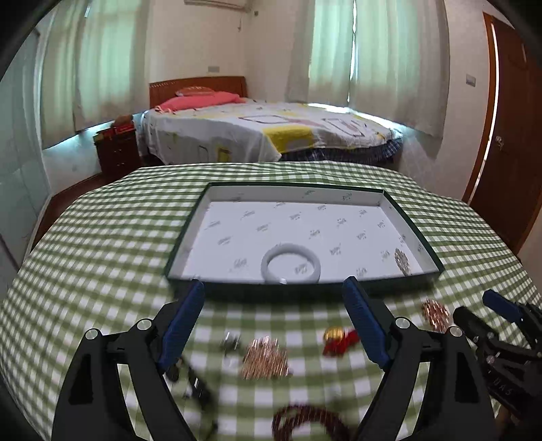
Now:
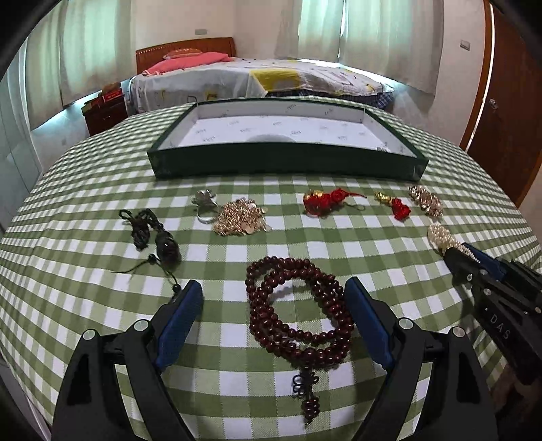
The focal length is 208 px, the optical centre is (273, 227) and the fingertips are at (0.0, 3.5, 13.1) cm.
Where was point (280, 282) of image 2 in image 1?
[301, 426]
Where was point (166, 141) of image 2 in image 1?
[180, 248]
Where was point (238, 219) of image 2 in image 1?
[264, 365]
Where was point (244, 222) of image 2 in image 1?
[269, 368]
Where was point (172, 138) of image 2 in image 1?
[186, 239]
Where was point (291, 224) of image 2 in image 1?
[311, 367]
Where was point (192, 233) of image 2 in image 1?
[221, 375]
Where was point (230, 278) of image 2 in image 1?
[259, 420]
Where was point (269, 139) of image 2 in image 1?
[288, 255]
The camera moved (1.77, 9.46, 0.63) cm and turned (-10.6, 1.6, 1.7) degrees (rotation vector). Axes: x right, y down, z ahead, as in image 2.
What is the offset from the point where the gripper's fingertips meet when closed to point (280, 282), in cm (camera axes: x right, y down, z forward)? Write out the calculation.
In image 1: (301, 426)
Lens distortion: too large to triangulate
Estimated depth ≈ 12.3 cm
Right of the camera = (x − centre x) × depth / focal length = (280 − 273) × 12.3 / 208 = 0.4 cm
Down from the camera = (y − centre y) × depth / focal length = (282 − 227) × 12.3 / 208 = 3.3 cm
From the fingertips = (right, down, depth) − fingertips = (0.4, 3.3, 12.3) − (0.0, 3.5, 13.1) = (0.4, -0.2, -0.8) cm
Would the fingertips close on that exact spot? yes
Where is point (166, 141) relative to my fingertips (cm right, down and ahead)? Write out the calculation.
In image 1: (180, 248)
Lens distortion: too large to triangulate
Estimated depth ≈ 22.0 cm
Right of the camera ≈ -13.5 cm
Down from the camera ≈ -10.7 cm
From the fingertips = (right, down, depth) − fingertips = (-13.5, -10.7, 22.0) − (0.0, 3.5, 13.1) = (-13.5, -14.2, 8.9) cm
Would the fingertips close on that exact spot? no
